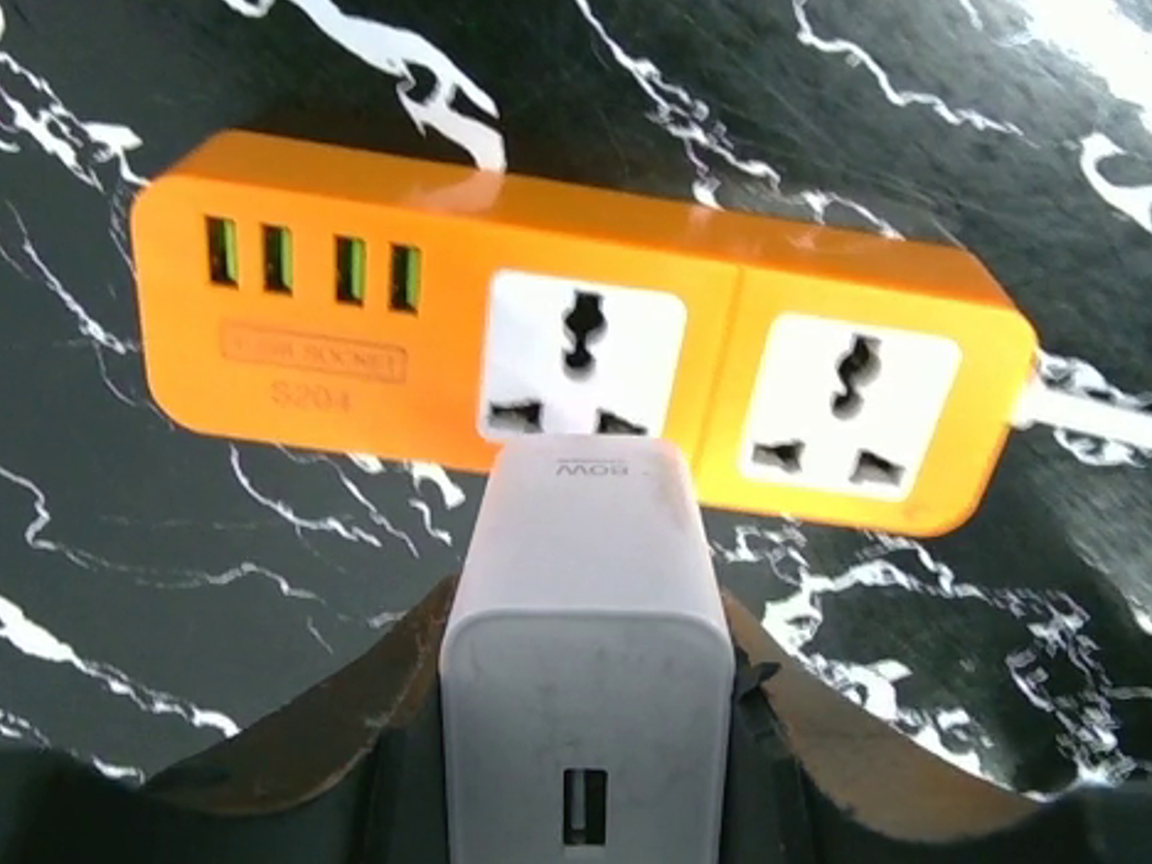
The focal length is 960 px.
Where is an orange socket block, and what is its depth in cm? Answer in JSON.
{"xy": [326, 291], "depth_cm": 16.5}
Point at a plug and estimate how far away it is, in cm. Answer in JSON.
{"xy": [589, 651], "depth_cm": 10.3}
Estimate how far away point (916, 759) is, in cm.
8.5
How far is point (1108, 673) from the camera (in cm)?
24.9
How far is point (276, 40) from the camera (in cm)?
17.3
